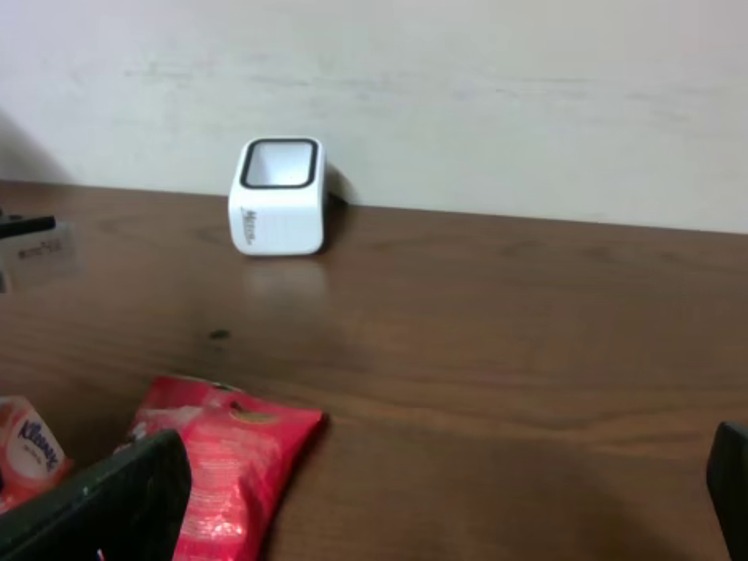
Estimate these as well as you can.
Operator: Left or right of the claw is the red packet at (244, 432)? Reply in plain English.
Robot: Left, that's it.
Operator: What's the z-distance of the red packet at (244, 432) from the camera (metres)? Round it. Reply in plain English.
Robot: It's 0.27 m away.
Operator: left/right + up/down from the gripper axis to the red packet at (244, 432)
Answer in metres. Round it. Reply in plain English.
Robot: You'd move 0.10 m to the left and 0.11 m down.
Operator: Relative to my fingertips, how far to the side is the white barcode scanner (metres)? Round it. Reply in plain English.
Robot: Roughly 0.15 m to the left.
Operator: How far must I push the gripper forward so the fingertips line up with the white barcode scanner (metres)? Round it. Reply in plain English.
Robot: About 0.40 m along the axis.
